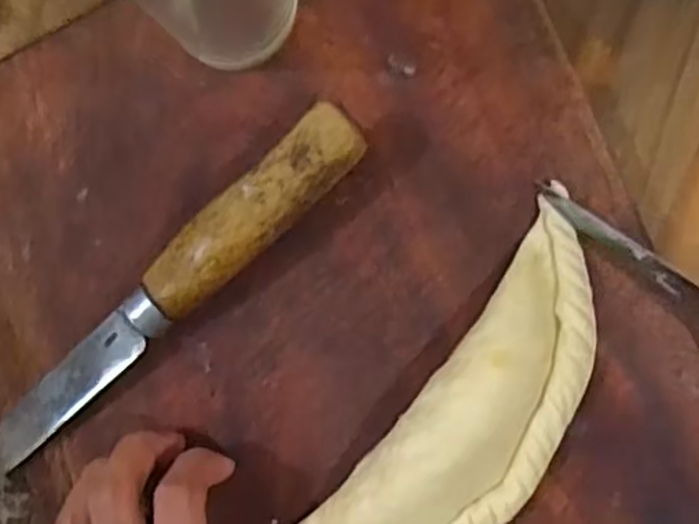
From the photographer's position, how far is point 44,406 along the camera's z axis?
0.33 metres

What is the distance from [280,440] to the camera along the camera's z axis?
0.33 m

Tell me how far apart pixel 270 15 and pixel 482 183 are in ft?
0.36

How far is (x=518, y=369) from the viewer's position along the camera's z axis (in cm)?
30.3

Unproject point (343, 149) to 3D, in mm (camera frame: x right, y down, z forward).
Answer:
(-3, -41, 302)

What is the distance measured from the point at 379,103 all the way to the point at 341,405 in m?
0.12

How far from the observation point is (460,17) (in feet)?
1.10

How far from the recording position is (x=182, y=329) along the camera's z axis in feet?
1.09

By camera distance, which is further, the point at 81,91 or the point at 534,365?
the point at 81,91

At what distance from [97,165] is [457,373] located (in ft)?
0.57

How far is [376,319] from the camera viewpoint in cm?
32.8

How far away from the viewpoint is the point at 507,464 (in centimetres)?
30.8

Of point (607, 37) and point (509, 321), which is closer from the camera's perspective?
point (509, 321)

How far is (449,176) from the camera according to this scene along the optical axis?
0.33 m

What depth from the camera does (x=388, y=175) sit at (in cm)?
33.1

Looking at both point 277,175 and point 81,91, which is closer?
point 277,175

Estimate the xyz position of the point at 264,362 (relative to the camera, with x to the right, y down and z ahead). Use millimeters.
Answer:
(-37, 43, 329)

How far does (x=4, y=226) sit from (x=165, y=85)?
9.2 cm

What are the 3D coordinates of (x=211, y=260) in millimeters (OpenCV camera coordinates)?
(-55, 0, 307)

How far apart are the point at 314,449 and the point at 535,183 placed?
140mm

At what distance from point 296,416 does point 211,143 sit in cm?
12.0
